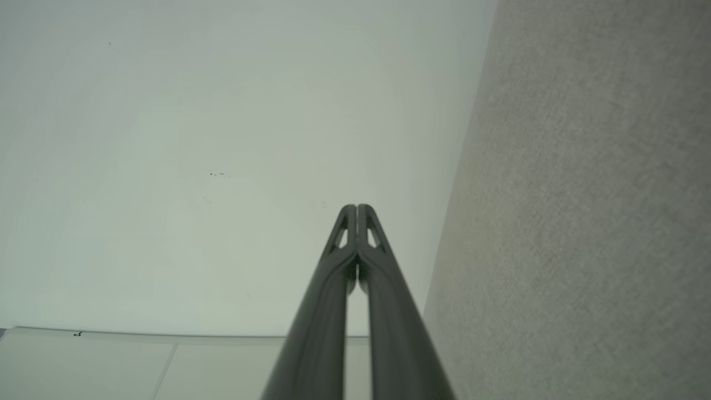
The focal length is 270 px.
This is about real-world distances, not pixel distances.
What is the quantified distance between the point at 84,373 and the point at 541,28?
125.1cm

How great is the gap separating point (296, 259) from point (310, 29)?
0.596 m

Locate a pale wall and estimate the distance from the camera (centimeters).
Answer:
(194, 99), 56.1 centimeters

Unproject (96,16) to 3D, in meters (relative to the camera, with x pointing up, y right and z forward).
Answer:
(0.334, -0.479, 0.474)

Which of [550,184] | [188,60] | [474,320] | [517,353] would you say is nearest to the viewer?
[550,184]

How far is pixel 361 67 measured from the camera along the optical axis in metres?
0.516

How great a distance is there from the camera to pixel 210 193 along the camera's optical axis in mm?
683

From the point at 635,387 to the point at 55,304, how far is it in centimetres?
154.8

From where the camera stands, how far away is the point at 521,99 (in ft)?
0.748

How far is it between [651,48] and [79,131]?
91.1cm

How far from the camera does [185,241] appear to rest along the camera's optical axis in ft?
2.522

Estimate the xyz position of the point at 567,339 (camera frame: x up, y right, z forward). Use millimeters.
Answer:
(-96, 144, 174)

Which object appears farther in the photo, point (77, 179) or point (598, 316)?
point (77, 179)

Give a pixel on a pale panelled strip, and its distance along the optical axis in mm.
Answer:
[111,366], 766 mm

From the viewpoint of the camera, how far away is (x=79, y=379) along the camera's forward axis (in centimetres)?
71.2

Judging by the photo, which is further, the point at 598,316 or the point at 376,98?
the point at 376,98

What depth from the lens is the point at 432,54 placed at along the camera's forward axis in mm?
498

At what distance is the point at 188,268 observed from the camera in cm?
82.8

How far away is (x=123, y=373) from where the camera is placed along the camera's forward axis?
0.758 meters
